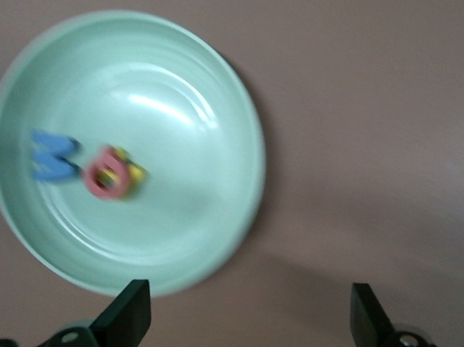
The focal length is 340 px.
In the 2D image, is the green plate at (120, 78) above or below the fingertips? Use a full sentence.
The green plate at (120, 78) appears above the fingertips in the 2D image.
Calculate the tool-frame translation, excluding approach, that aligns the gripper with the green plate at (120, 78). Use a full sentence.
To center the green plate at (120, 78) on the tool axis, the gripper moves 10.5 cm to the left and 12.3 cm up.
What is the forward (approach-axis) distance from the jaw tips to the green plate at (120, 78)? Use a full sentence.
Along the gripper's pointing direction, the green plate lies ahead of the fingertips by 10.3 cm.
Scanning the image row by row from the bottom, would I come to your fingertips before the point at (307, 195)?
Yes.
